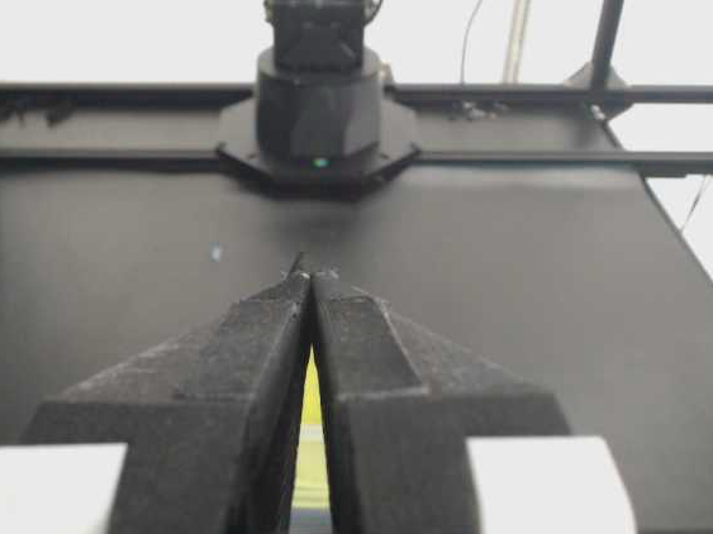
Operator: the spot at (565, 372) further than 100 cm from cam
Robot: No
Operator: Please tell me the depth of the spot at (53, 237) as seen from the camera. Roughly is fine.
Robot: It's about 68 cm away.
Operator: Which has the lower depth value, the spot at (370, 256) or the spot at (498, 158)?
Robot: That would be the spot at (370, 256).
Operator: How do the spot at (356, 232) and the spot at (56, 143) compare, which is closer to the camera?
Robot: The closer one is the spot at (356, 232).
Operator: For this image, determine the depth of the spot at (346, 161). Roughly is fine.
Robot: Maybe 77 cm.
